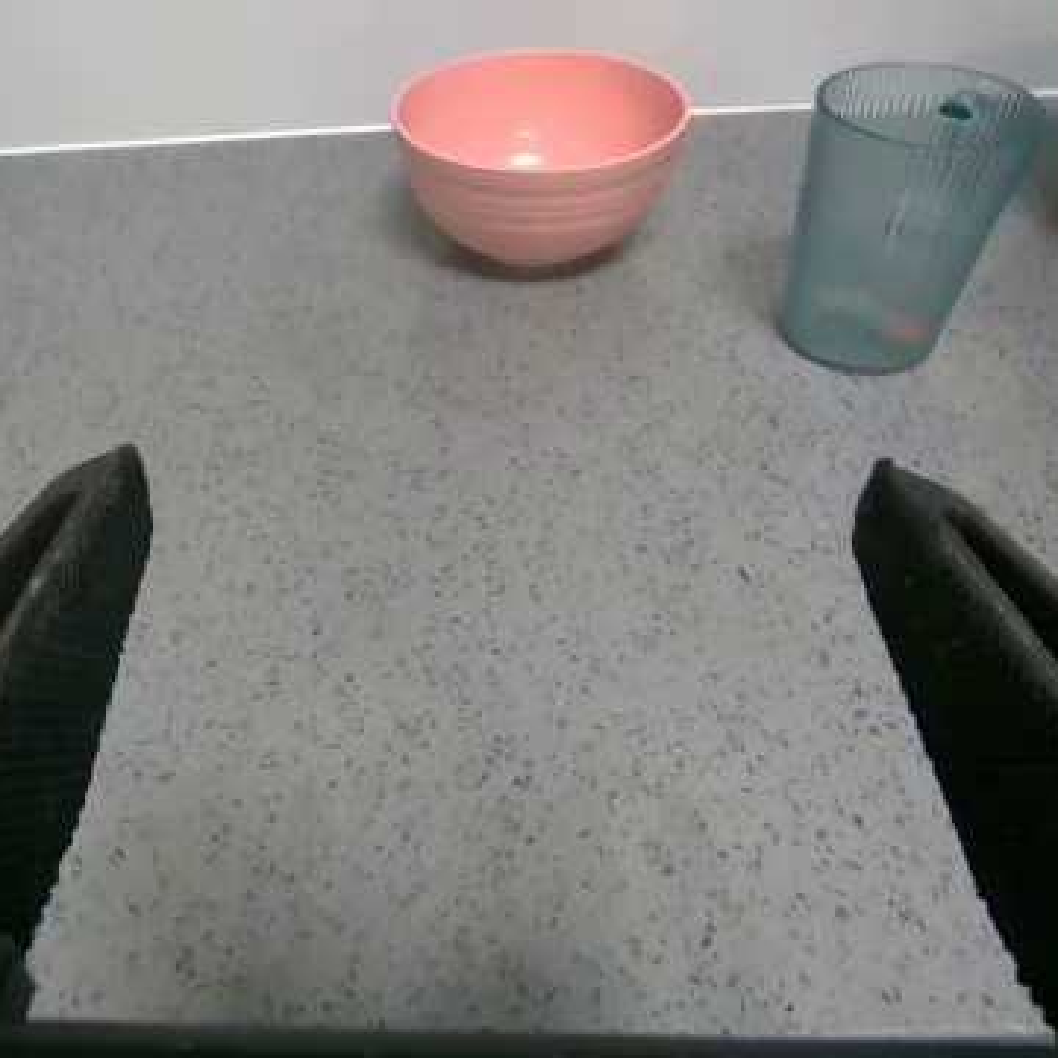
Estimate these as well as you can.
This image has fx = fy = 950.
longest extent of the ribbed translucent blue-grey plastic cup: 13.2 cm
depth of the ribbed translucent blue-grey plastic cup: 38.9 cm
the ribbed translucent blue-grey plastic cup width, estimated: 7.2 cm
